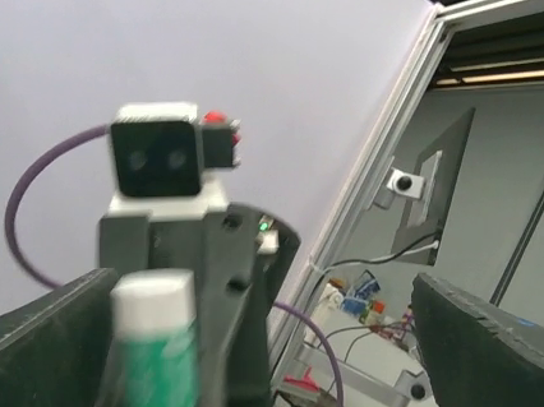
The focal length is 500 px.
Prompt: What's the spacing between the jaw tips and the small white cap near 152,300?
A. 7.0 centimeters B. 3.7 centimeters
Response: B

